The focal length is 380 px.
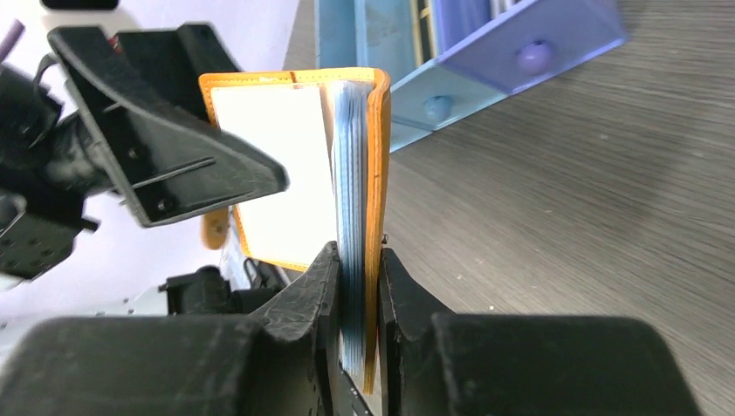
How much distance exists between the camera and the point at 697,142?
0.179m

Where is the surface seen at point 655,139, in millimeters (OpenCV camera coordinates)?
(149, -35, 193)

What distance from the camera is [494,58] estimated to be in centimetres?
21.7

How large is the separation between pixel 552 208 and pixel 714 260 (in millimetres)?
81

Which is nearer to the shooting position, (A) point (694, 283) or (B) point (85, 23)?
(A) point (694, 283)

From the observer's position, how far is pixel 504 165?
26.6 centimetres

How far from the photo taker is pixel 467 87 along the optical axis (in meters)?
0.250

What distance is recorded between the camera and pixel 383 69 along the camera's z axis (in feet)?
0.976

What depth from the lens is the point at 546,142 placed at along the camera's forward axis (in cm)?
24.1

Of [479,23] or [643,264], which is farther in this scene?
[479,23]

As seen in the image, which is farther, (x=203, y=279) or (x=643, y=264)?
(x=203, y=279)

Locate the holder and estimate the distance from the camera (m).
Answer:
(378, 139), 0.108 m

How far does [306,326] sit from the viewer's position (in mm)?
70

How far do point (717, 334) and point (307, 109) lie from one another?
0.209 meters

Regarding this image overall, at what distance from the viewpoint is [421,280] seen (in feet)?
1.061

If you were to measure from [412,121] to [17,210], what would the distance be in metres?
0.272

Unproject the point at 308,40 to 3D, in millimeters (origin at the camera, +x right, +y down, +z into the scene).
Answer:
(-85, -241, 543)

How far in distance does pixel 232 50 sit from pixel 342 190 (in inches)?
24.05
